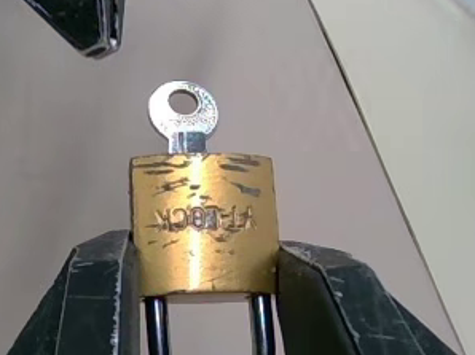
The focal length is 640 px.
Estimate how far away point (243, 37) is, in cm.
32.2
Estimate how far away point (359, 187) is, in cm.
30.1
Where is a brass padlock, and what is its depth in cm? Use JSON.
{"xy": [204, 207], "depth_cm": 10.4}
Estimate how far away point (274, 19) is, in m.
0.335
